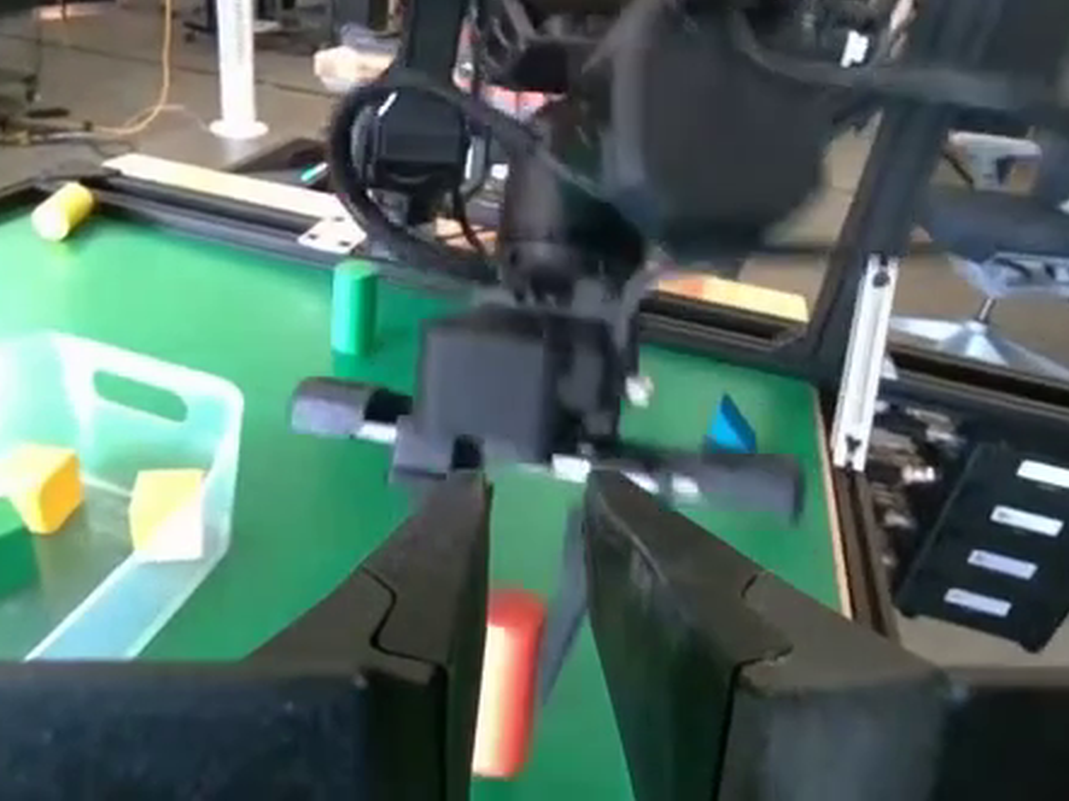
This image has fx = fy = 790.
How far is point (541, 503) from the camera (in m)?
0.44
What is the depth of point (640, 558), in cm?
7.9
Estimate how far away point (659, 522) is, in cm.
8.7
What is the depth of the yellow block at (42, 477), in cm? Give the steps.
Real size ≈ 3.9 cm
Edges: (24, 447), (67, 517)
Size in pixels = √((67 − 24)² + (517 − 447)²) = 82 px
Distance from the camera = focal length × real size ÷ size in pixels = 790 × 3.9 ÷ 82 = 37.6 cm
